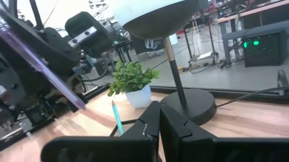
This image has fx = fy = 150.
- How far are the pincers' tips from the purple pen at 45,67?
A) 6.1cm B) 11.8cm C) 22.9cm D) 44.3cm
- B
